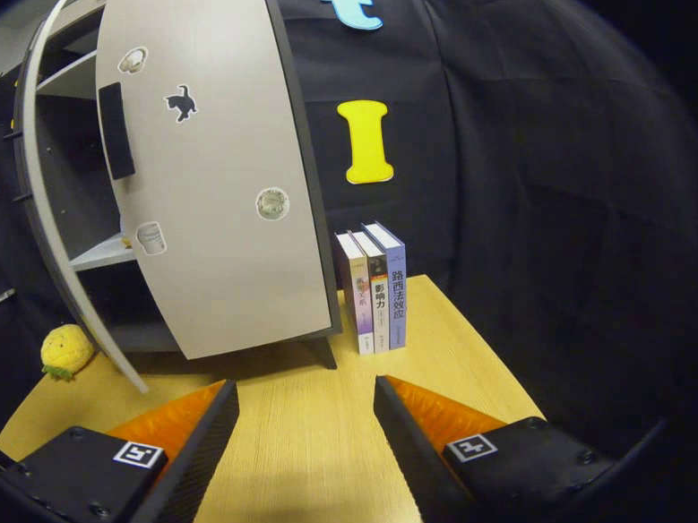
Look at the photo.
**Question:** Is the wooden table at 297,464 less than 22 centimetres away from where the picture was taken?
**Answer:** No.

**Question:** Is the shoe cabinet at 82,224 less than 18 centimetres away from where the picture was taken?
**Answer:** No.

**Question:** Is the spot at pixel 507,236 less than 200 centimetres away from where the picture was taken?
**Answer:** Yes.

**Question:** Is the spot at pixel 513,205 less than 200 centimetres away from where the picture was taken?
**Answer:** Yes.

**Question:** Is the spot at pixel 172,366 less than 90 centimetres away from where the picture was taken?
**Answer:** Yes.

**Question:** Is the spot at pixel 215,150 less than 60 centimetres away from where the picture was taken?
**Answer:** Yes.

